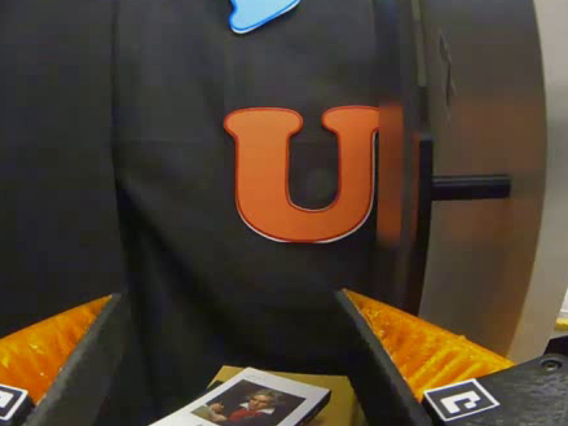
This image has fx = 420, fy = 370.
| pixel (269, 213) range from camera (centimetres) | 88.0 |
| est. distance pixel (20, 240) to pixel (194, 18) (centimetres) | 64.7 |
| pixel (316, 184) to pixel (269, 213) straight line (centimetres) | 12.0 |
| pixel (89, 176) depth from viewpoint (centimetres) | 77.7 |
